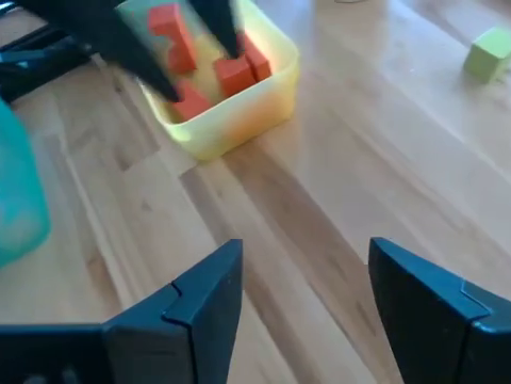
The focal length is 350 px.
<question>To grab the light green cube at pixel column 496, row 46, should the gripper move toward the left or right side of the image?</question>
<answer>right</answer>
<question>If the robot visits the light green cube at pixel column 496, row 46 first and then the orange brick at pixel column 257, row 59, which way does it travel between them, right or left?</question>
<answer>left</answer>
